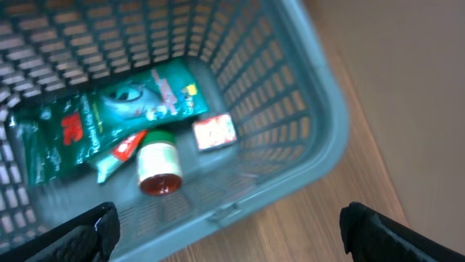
Query: tool tip to the basket at <76, 43>, distance please
Result: Roughly 14.0 inches.
Query: Give the distance from the end effector fingertips to the green-lidded jar at <158, 167>.
Result: Roughly 10.6 inches.
